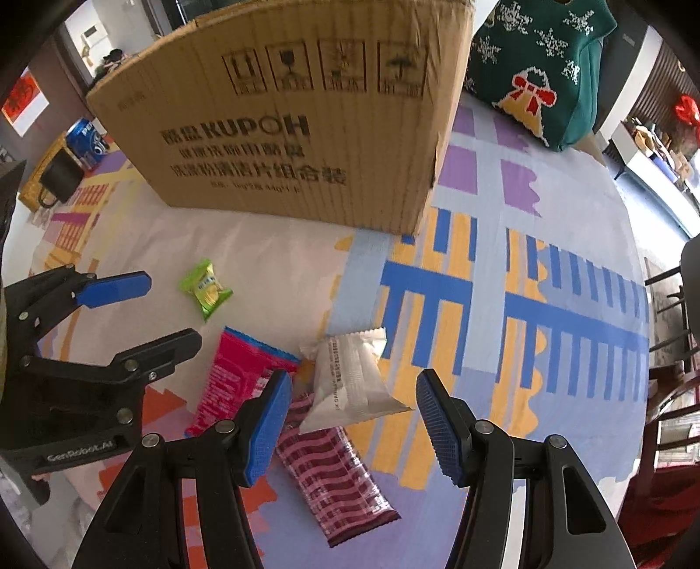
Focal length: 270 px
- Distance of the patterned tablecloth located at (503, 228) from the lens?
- roughly 0.180 meters
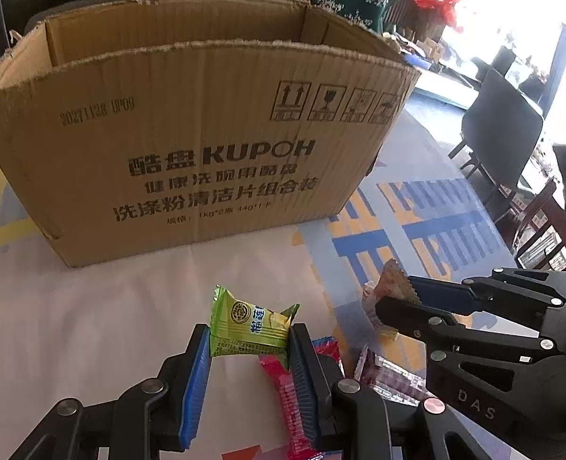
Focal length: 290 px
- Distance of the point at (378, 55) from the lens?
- roughly 0.168 meters
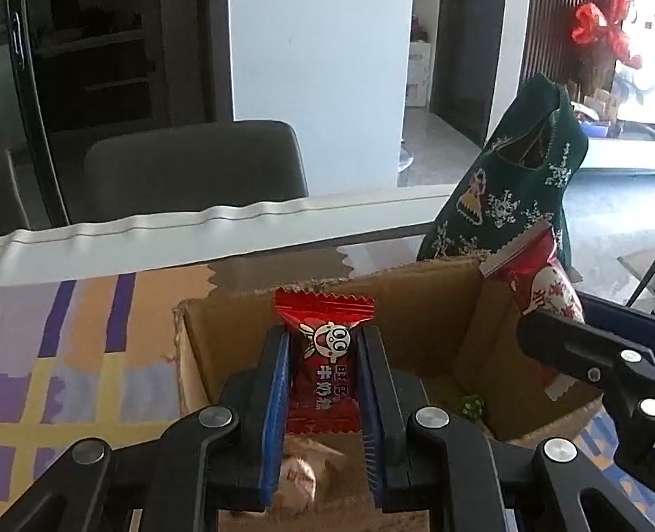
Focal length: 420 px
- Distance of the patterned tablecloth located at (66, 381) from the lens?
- roughly 0.362 meters
